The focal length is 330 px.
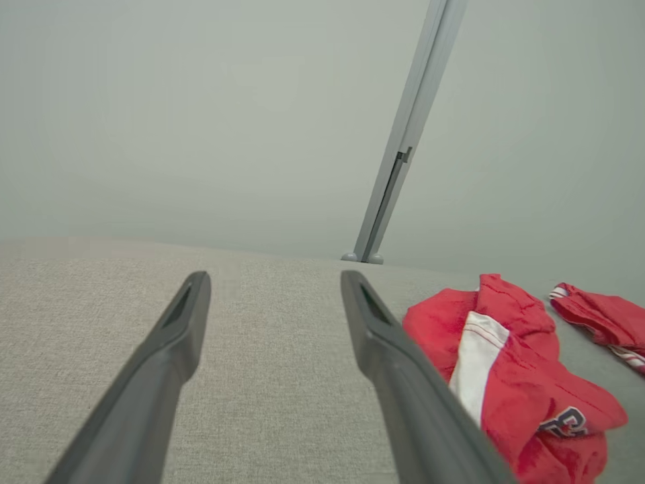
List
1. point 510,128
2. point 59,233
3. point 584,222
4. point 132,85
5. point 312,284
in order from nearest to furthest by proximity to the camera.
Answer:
1. point 312,284
2. point 132,85
3. point 59,233
4. point 510,128
5. point 584,222

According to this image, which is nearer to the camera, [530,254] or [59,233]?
[59,233]

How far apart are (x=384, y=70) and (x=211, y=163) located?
1.228 feet

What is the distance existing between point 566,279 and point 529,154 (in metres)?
0.429

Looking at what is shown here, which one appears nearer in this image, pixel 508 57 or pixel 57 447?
pixel 57 447

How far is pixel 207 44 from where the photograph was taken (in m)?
0.558

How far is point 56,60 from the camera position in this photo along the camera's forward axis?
0.513 metres

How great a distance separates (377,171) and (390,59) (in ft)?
0.693

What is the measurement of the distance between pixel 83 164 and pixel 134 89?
0.181 m

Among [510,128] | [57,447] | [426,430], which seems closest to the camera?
[426,430]

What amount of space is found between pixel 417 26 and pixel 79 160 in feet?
2.226

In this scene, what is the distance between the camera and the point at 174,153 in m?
0.625

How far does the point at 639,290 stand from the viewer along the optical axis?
41.82 inches

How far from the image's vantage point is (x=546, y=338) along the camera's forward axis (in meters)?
0.300

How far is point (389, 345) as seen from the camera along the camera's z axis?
7.8 cm

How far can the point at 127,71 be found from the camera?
546 millimetres

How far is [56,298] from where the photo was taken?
287mm

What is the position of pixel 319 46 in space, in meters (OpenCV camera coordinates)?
(-0.006, -0.348, 0.600)

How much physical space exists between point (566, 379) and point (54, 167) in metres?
0.815

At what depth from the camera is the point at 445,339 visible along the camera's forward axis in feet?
1.078

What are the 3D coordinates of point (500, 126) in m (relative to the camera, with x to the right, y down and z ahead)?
(0.372, -0.241, 0.741)

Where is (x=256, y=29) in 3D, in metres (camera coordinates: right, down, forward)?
(-0.113, -0.365, 0.567)

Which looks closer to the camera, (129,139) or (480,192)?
(129,139)
